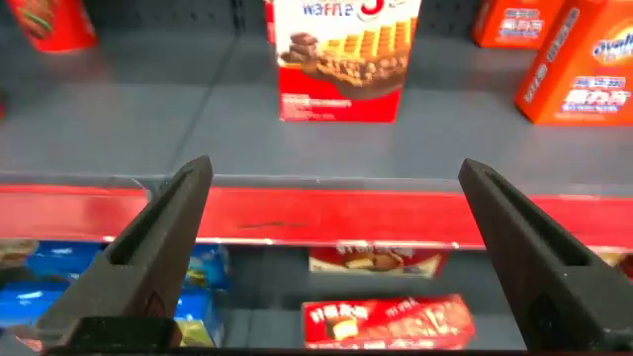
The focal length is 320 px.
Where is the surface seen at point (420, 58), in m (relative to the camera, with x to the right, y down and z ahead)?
(0.121, -0.137, 0.378)

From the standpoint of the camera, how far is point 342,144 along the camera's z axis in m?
0.252

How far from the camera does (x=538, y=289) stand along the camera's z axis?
79 millimetres

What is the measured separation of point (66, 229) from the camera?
0.757 feet

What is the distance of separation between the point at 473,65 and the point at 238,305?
0.518 metres

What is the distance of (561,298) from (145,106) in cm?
31.2

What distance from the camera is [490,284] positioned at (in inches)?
24.55

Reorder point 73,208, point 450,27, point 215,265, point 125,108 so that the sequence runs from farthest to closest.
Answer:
point 215,265 > point 450,27 > point 125,108 > point 73,208

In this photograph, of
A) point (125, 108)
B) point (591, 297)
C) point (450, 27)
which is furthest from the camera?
point (450, 27)

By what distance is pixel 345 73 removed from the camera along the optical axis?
0.809ft

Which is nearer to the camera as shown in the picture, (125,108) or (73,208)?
(73,208)

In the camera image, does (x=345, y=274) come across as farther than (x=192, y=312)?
Yes

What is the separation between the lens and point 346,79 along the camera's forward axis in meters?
0.249

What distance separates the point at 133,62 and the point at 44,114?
10.8 cm

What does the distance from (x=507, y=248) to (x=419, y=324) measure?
1.354 ft

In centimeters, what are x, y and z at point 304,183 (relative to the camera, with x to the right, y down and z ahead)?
(-0.8, 0.5, 22.3)

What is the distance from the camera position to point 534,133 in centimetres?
27.0

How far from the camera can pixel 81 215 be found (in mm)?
226

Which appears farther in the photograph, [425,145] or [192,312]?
[192,312]

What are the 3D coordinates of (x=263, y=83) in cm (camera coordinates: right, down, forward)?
(-5.2, -9.2, 32.1)

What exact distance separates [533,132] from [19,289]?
0.657 meters

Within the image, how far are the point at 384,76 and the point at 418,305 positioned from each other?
0.355 meters

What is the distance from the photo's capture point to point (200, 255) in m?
0.520
